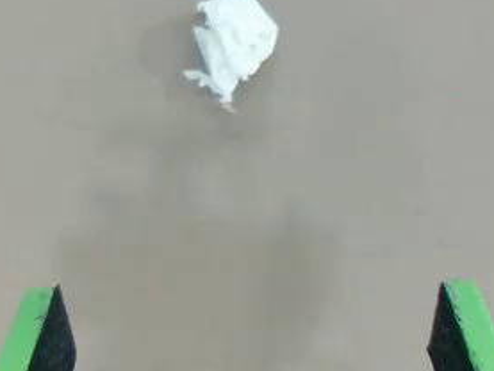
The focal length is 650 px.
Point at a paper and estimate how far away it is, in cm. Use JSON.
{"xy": [236, 40], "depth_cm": 35.3}
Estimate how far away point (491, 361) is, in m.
0.10
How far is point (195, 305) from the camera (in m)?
0.37
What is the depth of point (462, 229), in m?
0.39
